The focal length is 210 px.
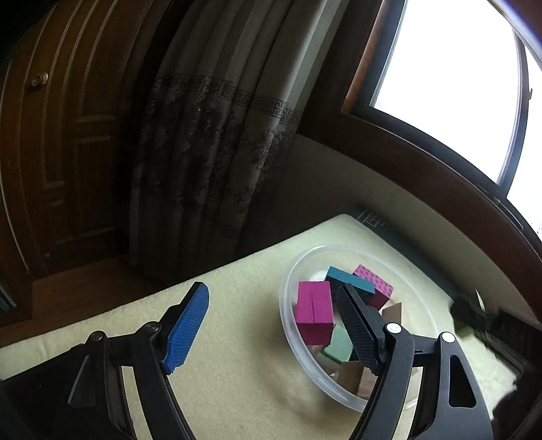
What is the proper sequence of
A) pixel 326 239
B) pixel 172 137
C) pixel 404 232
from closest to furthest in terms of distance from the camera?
pixel 326 239
pixel 404 232
pixel 172 137

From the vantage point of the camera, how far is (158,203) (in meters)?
0.679

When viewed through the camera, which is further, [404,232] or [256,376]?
[404,232]

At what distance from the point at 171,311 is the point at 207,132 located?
23.04 inches

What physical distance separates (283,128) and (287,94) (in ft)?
0.325

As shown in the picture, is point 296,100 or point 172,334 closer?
point 172,334

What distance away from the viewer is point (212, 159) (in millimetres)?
593

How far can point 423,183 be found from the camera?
1.286 feet

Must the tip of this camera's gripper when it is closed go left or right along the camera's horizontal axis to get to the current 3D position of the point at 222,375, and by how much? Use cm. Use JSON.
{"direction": "left", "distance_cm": 3.8}

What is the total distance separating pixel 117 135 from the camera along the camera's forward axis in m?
0.581

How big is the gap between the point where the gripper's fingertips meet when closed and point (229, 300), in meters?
0.082

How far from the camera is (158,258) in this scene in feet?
2.655

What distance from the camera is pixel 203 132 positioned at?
1.797 ft

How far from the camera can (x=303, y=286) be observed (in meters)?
0.194

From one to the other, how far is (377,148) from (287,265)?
39.9cm

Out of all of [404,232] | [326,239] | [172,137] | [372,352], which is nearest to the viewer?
[372,352]

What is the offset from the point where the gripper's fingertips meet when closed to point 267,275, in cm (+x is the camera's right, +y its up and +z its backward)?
(-0.5, -1.9, -10.4)

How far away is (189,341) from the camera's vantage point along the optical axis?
78 mm

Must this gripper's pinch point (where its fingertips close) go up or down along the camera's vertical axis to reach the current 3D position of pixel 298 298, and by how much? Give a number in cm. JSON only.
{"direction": "down", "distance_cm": 2.8}

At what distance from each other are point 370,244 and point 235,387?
0.348m

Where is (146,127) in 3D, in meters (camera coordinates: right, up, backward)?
(-0.425, 0.344, -0.549)

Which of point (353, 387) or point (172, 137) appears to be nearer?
point (353, 387)

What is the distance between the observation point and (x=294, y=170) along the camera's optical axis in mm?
635

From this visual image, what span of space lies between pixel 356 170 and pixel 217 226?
47.8cm

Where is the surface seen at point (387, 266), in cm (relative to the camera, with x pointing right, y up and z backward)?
(17.3, -5.7, -27.5)

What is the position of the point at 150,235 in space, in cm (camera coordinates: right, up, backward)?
(-49.2, -2.4, -74.3)

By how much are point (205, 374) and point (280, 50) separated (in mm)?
666
